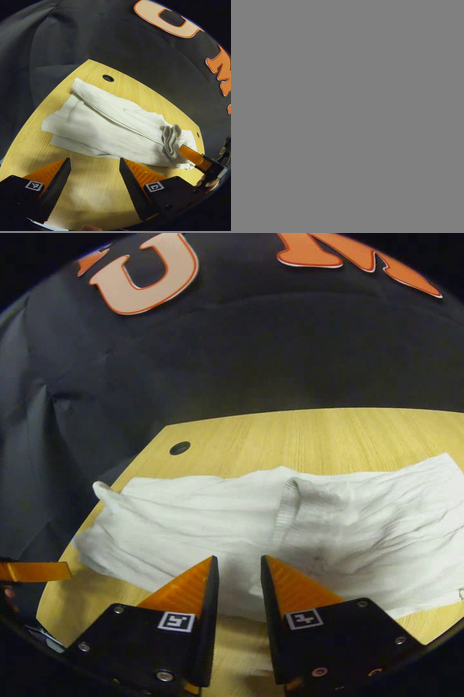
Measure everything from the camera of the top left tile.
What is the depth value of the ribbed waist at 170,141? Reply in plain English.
That's 0.320 m.

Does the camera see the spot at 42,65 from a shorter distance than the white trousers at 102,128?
No.

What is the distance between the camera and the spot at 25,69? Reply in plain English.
Estimated at 0.276 m.

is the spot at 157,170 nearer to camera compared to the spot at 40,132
No.

